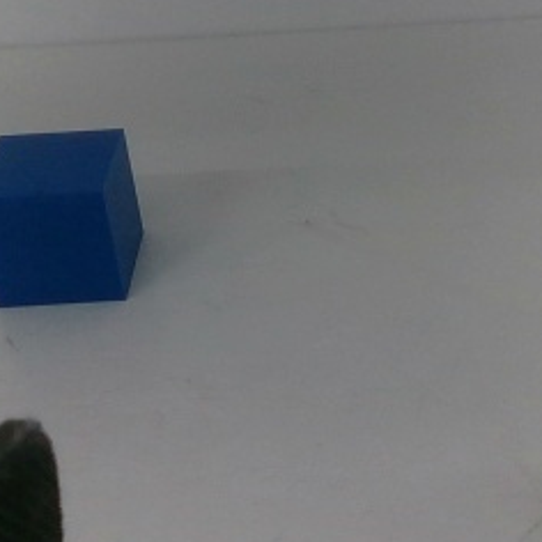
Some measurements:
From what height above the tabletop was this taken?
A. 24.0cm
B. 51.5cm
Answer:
A
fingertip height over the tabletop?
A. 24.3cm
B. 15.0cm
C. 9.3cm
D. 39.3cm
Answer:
B
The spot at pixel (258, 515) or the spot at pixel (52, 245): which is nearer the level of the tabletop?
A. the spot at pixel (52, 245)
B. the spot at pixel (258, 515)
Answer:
B
